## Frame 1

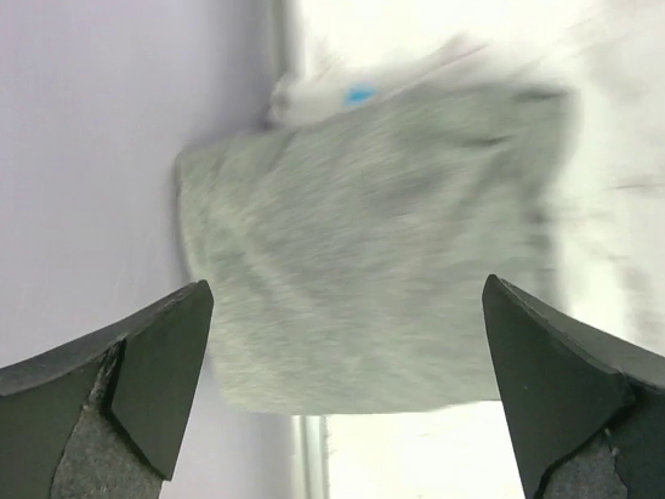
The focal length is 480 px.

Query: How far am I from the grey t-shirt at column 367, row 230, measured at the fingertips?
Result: 0.207 metres.
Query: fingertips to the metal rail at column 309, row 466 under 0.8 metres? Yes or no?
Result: Yes.
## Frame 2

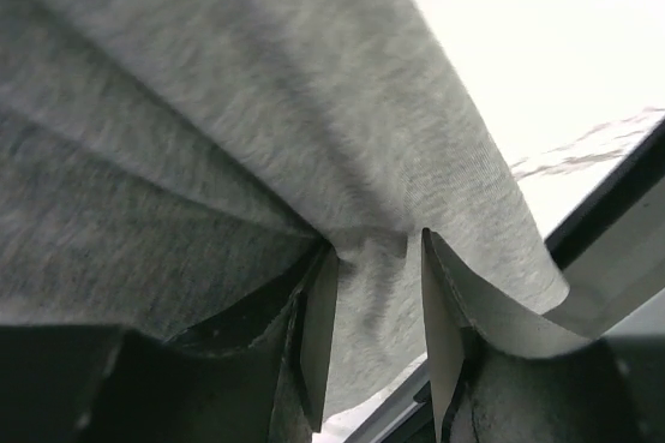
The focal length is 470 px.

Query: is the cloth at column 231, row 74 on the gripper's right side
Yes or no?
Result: No.
